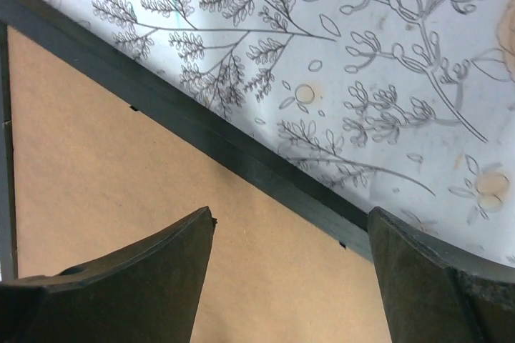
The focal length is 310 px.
### how far ahead along the gripper direction is the brown backing board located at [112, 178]
Give it in cm.
Close to 4.4 centimetres.

### The brown backing board, left or right of the fingertips, and how much (cm)?
11.5 centimetres to the left, approximately.

